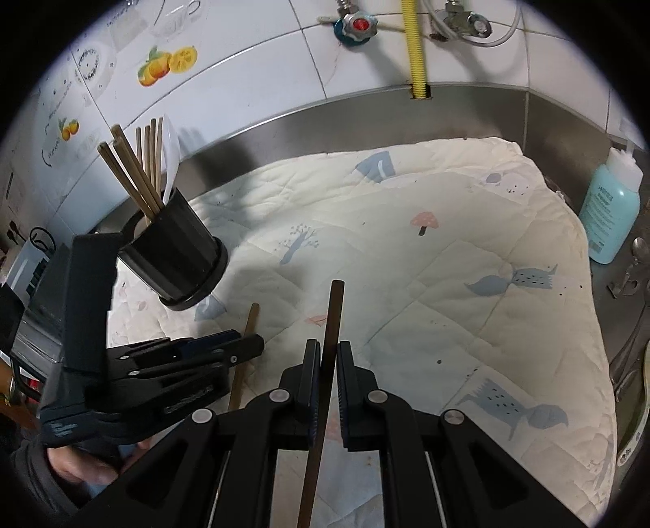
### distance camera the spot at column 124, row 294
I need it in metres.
0.340 metres.

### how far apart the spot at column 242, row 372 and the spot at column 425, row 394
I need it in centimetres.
14.7 centimetres.

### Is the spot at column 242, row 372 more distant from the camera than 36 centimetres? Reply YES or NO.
NO.

